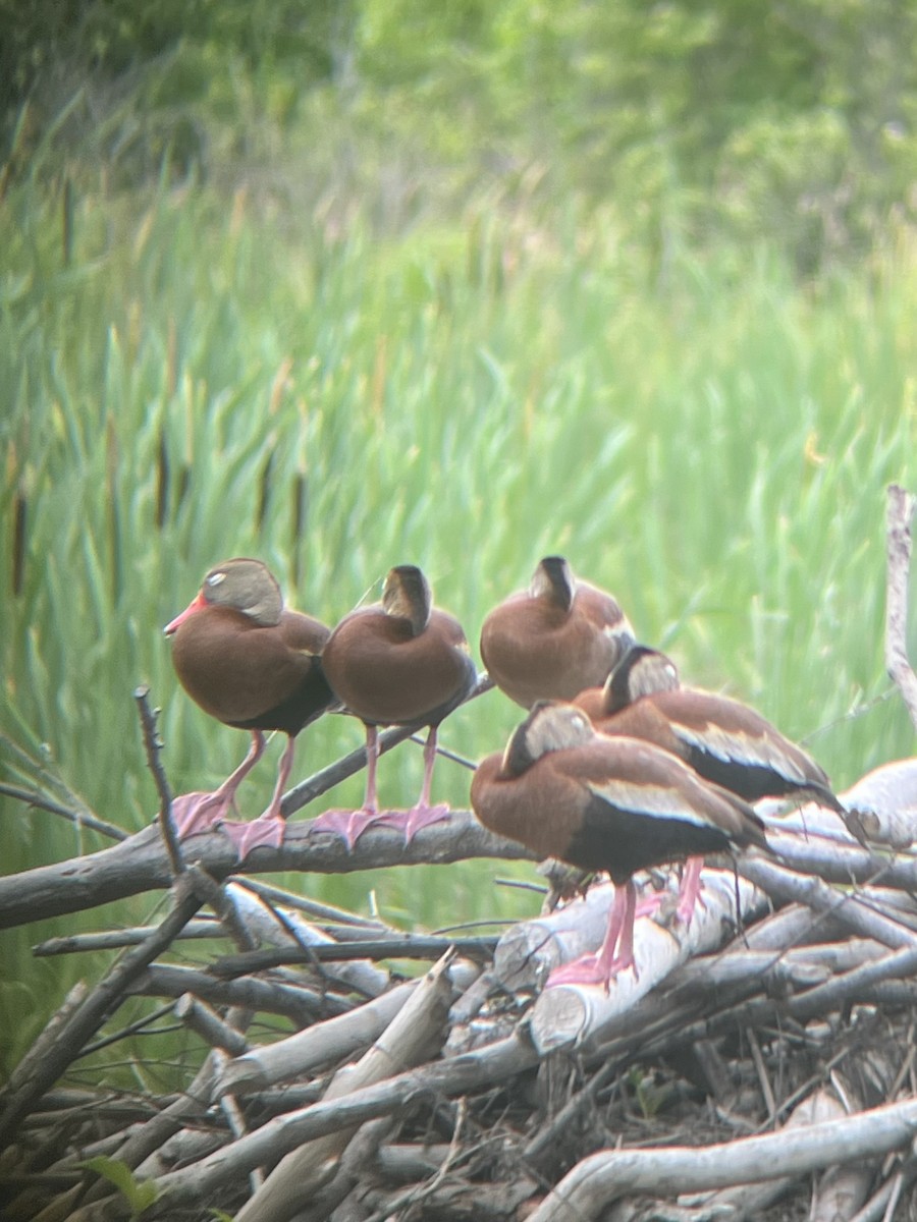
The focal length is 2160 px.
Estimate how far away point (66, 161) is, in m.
3.100
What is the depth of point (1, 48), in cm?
287.9
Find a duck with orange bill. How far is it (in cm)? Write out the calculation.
Pixel: (249, 684)
Endpoints: (244, 855), (251, 560)
Size in pixels = √((251 - 244)² + (855 - 560)²) = 295 px
True size ≈ 32.0 cm
Distance = focal length · true size / size in pixels = 2160 · 32.0 / 295 = 234.3 cm
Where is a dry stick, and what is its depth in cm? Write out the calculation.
Pixel: (347, 1116)
Endpoints: (160, 1189), (531, 1046)
Size in pixels = √((531 - 160)² + (1189 - 1046)²) = 398 px
True size ≈ 41.6 cm
Distance = focal length · true size / size in pixels = 2160 · 41.6 / 398 = 225.8 cm
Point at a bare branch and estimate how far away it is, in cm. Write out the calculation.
Pixel: (158, 777)
Endpoints: (141, 686), (177, 875)
Size in pixels = √((177 - 141)² + (875 - 686)²) = 192 px
True size ≈ 19.4 cm
Distance = focal length · true size / size in pixels = 2160 · 19.4 / 192 = 218.2 cm
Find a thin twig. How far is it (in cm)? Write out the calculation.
Pixel: (355, 951)
Endpoints: (213, 963), (496, 941)
Size in pixels = √((496 - 213)² + (963 - 941)²) = 284 px
True size ≈ 32.0 cm
Distance = focal length · true size / size in pixels = 2160 · 32.0 / 284 = 243.4 cm
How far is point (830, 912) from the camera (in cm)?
251.3
